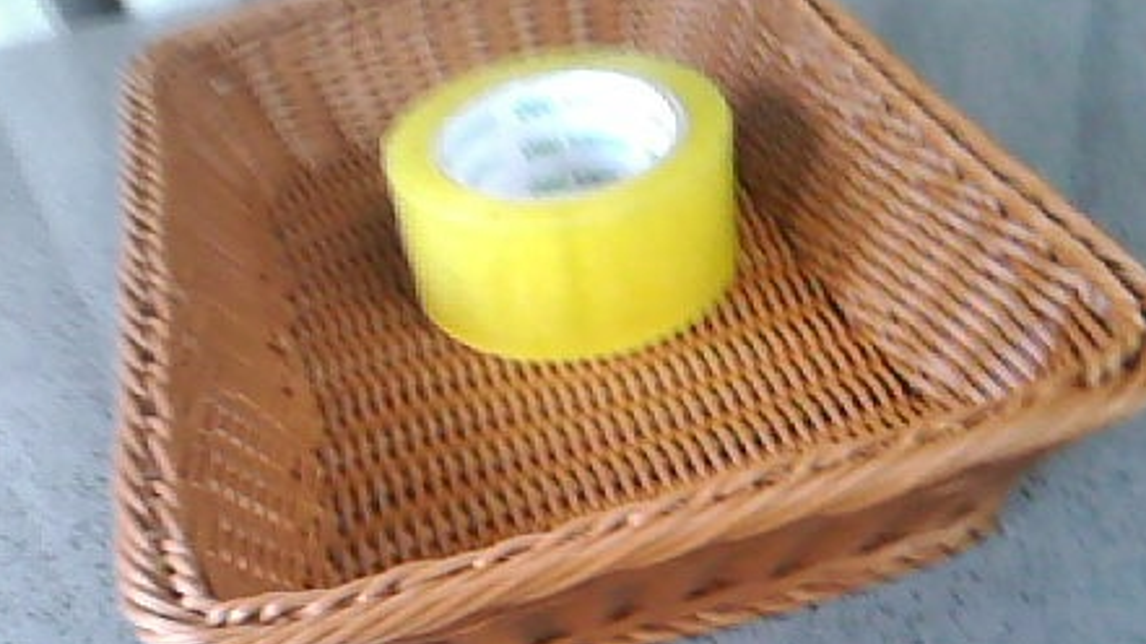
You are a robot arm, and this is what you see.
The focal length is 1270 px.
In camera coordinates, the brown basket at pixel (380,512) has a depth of 35.4 cm.
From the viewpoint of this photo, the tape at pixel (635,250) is 37.2 cm away.
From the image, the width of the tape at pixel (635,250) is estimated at 10.3 cm.
